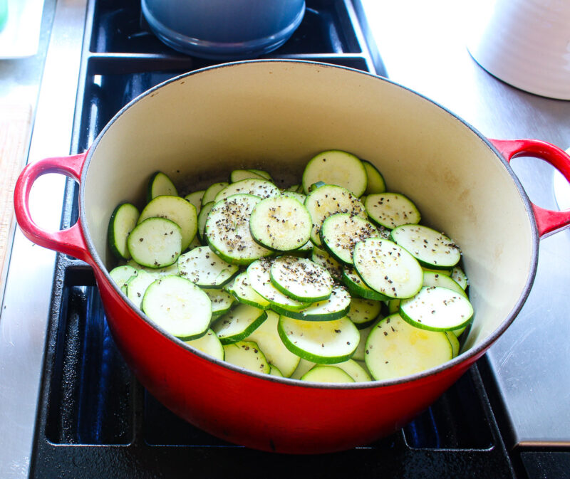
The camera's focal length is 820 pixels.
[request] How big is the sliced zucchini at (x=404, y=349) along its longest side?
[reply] 6.0 cm.
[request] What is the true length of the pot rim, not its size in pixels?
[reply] 26.1 cm.
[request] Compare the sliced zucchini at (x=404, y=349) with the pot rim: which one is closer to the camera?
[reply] The pot rim.
